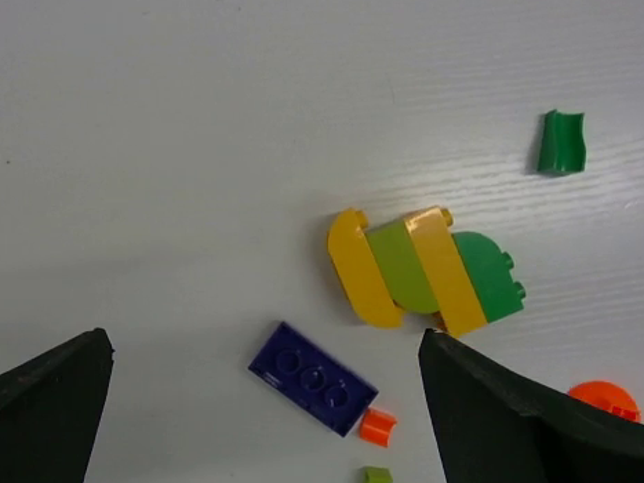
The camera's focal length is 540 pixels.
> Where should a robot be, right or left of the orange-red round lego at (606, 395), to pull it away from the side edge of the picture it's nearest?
left
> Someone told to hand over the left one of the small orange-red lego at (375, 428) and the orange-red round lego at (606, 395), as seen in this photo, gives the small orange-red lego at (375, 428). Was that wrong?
no
